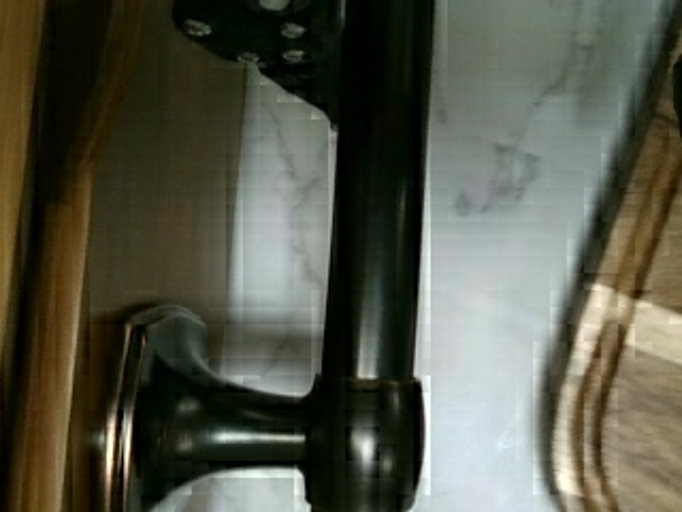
Seen from the camera, the spot at x=472, y=323 lies at a depth of 9 inches.
The scene depth at the spot at x=435, y=391 is 9 inches.
In camera coordinates, the spot at x=550, y=216 has a depth of 9 inches.
From the look of it, the spot at x=455, y=190 is 9 inches from the camera.
Seen from the camera, the spot at x=627, y=156 lies at a depth of 9 inches.
The spot at x=222, y=237 appears at a camera distance of 8 inches.
